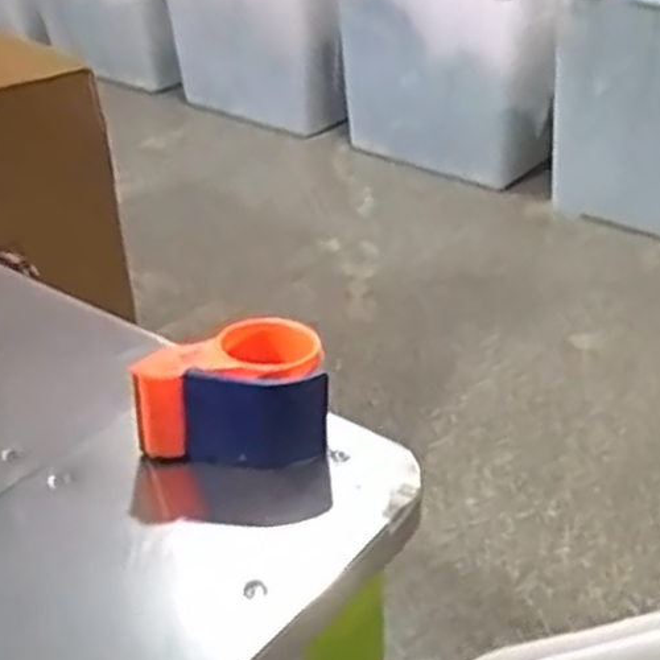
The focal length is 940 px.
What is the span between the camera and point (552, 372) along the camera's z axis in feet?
6.773

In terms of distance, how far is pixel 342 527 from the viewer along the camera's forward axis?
2.178 feet

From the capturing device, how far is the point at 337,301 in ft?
7.974

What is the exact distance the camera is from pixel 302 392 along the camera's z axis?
700mm

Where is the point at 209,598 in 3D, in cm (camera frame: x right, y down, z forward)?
(-7.8, 17.4, 61.4)

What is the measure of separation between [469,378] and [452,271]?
429mm

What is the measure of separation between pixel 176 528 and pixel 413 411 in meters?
1.303

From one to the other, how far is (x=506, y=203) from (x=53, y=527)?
7.495ft

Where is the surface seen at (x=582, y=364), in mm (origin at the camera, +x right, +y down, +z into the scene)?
(570, 79, 2102)

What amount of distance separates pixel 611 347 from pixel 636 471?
0.435 metres

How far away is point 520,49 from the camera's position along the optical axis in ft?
8.845

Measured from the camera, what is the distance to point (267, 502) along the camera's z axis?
708 mm

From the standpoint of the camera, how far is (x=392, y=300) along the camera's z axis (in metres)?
2.334

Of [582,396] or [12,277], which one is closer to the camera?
[12,277]

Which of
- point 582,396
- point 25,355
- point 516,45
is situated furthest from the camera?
point 516,45

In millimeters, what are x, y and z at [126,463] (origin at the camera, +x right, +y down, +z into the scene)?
(-152, 100, 715)

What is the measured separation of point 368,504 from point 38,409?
0.923 feet

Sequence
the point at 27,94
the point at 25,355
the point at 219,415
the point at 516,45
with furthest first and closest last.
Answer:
the point at 516,45 → the point at 27,94 → the point at 25,355 → the point at 219,415

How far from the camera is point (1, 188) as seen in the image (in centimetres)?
190.4

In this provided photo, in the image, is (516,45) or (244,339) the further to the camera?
(516,45)

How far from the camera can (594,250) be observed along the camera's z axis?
8.362 feet

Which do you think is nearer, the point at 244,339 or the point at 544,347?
the point at 244,339

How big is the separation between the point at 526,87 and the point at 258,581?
2.386 meters
